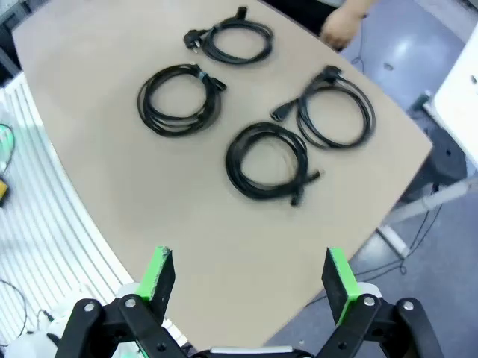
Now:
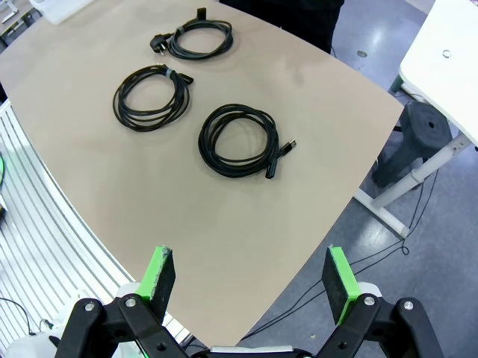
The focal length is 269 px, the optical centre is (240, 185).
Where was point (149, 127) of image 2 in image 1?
[174, 133]
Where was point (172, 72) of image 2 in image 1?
[205, 76]
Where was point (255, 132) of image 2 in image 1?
[284, 154]
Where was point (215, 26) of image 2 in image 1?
[254, 29]
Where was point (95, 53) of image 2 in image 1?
[122, 39]
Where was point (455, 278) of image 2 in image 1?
[446, 304]
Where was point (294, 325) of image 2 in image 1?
[285, 329]
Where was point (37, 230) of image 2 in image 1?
[43, 216]
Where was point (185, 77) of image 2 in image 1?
[218, 82]
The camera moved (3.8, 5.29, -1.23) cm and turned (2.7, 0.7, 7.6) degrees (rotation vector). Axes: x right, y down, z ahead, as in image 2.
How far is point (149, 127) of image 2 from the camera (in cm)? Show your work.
Match in image 1: (174, 133)
Lens distortion: too large to triangulate
Depth by eye ≈ 46.4 cm
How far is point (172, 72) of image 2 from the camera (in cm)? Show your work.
Match in image 1: (205, 76)
Lens distortion: too large to triangulate
Depth by eye ≈ 49.6 cm
